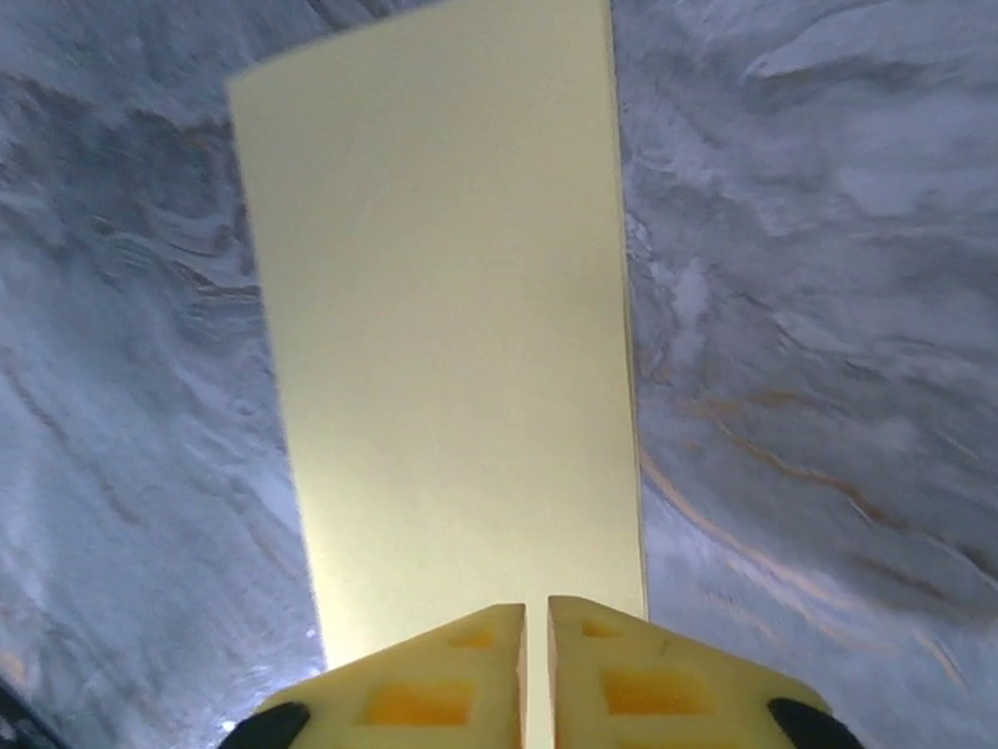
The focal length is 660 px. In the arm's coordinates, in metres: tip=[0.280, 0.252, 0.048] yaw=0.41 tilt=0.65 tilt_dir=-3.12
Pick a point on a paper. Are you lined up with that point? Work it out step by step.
Paper: at (454, 315)
Going straight down, the gripper lands at: (643, 544)
Gap right in the picture ≈ -0.041 m
Gap up in the picture ≈ 0.041 m
Picture right, in the arm's axes = (cos(yaw), sin(yaw)) = (cos(0.41), sin(0.41)) = (0.917, 0.399)
Picture up, in the arm's axes = (-sin(yaw), cos(yaw)) = (-0.399, 0.917)
Move = gap right × picture right + gap up × picture up = -0.041 × (0.917, 0.399) + 0.041 × (-0.399, 0.917) = (-0.054, 0.021) m
Goal = tip + move = (0.280, 0.252) + (-0.054, 0.021) = (0.226, 0.273) m
Distance to move = √((-0.054)² + 0.021²) = 0.058 m
Lined up (within 0.02 m)? 0.058 ≥ 0.02, so no
